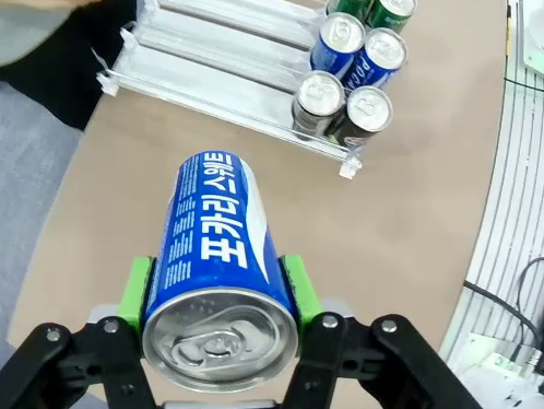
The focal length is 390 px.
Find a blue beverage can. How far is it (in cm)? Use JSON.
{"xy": [220, 329], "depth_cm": 11.0}
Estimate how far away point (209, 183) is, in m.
0.168
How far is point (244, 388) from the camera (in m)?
0.120
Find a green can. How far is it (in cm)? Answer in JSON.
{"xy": [394, 7], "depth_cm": 41.6}
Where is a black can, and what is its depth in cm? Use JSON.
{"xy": [367, 114], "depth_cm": 40.9}
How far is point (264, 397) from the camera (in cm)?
45.0
